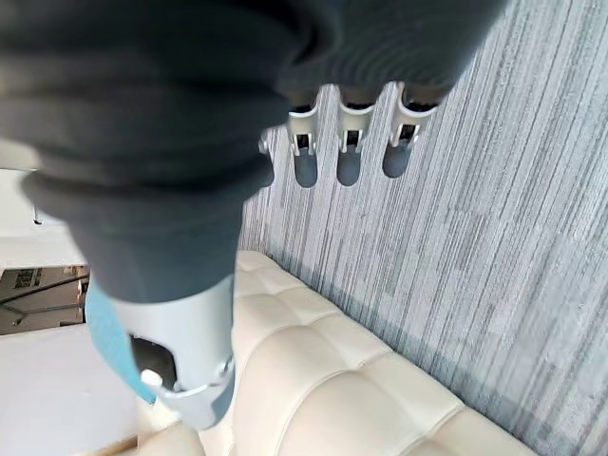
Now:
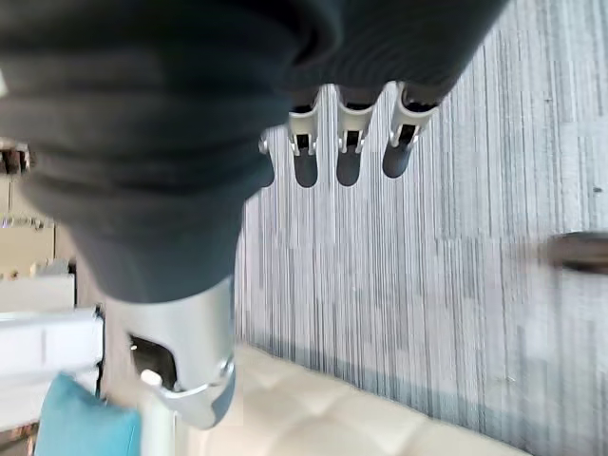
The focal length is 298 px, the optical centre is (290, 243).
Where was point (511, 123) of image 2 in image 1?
[567, 106]
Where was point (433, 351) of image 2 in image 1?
[413, 302]
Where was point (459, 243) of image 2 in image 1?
[468, 217]
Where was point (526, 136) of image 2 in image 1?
[576, 125]
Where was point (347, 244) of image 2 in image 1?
[367, 189]
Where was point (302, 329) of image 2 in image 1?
[310, 253]
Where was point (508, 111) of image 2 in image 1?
[570, 90]
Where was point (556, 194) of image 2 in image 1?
[577, 196]
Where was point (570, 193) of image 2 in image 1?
[590, 199]
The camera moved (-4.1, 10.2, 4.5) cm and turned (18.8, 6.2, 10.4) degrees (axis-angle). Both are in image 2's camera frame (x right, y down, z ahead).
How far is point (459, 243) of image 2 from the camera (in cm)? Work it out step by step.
Match in image 1: (468, 217)
Lens distortion: small
With the camera's turn undone = (468, 217) rotated by (-18.8, -6.2, -10.4) degrees = (430, 287)
Disparity in y = 287 - 243 = 44 px
Pixels from centre = 287 - 243 = 44 px
Depth = (focal length * move down - pixels from centre * move ahead) / disparity = (298 * 10.2 - 44 * 4.5) / 44 = (3039.6 - 198) / 44 = 2841.6 / 44 = 64.6 cm
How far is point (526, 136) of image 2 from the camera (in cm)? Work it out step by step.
Match in image 1: (576, 125)
Lens distortion: small
With the camera's turn undone = (576, 125) rotated by (-18.8, -6.2, -10.4) degrees = (486, 195)
Disparity in y = 195 - 136 = 59 px
Pixels from centre = 195 - 243 = -48 px
Depth = (focal length * move down - pixels from centre * move ahead) / disparity = (298 * 10.2 - (-48) * 4.5) / 59 = (3039.6 - (-216)) / 59 = 3255.6 / 59 = 55.2 cm
